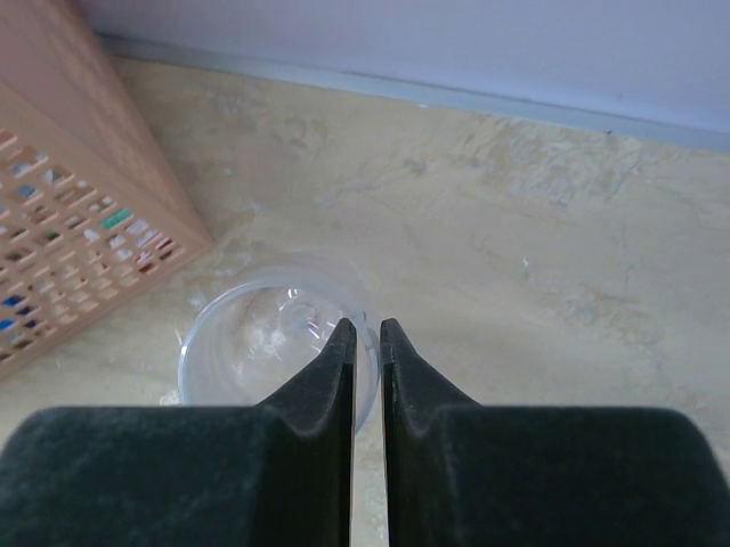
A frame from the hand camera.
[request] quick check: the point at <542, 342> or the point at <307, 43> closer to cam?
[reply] The point at <542, 342>
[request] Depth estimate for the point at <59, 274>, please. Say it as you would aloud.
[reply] Thirty-three centimetres
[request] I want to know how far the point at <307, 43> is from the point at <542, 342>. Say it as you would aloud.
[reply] Thirty-six centimetres
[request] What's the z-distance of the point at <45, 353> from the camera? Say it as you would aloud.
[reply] Forty-one centimetres
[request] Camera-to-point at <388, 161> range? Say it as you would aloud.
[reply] Forty-three centimetres
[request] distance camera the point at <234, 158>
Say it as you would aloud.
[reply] Forty-four centimetres
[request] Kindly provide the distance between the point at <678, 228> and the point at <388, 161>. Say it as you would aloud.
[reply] Twenty-seven centimetres
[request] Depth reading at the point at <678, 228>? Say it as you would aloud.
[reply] Forty centimetres
